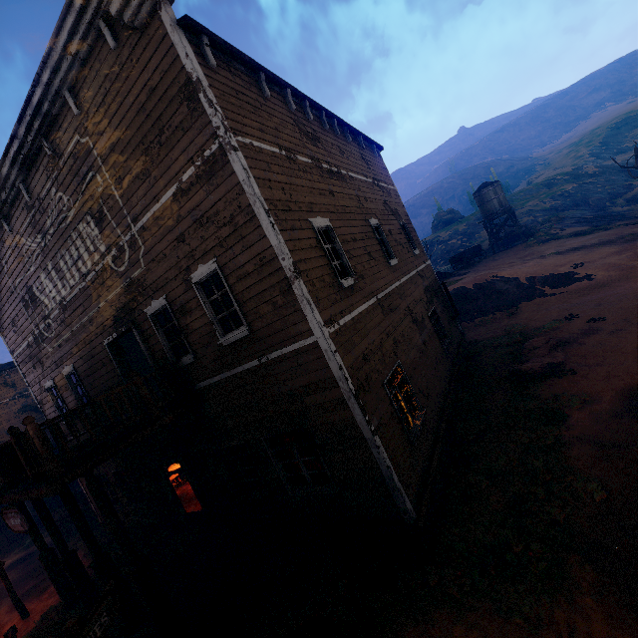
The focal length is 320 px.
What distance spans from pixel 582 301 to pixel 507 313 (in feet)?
12.4

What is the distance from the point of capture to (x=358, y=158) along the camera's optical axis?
12336 mm

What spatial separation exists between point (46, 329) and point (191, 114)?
9655 mm

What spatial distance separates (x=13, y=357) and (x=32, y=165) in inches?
334

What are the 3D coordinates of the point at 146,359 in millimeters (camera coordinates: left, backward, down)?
(9353, -17250, 2183)

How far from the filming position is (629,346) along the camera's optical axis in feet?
33.6

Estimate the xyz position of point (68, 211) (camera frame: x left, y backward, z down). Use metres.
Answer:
(6.75, -8.59, -2.88)

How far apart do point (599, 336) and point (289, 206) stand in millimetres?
12364

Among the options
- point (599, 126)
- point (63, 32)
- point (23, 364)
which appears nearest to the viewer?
point (63, 32)

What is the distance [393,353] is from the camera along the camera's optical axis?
8.20 meters

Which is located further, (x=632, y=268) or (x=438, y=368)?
(x=632, y=268)

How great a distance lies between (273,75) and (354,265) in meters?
5.05

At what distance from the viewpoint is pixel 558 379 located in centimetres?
1029

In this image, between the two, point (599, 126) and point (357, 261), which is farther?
point (599, 126)

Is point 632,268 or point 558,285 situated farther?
point 558,285

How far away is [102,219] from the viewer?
8039 millimetres

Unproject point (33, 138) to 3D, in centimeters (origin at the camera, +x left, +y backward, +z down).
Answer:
(726, -811, -460)

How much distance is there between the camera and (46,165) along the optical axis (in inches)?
334

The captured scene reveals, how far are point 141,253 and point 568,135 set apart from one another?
100227 millimetres

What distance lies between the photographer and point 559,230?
29.4m

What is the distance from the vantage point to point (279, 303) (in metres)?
6.17

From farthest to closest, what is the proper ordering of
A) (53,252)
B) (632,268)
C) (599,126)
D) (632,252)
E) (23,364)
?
1. (599,126)
2. (632,252)
3. (632,268)
4. (23,364)
5. (53,252)

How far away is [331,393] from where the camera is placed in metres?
6.16
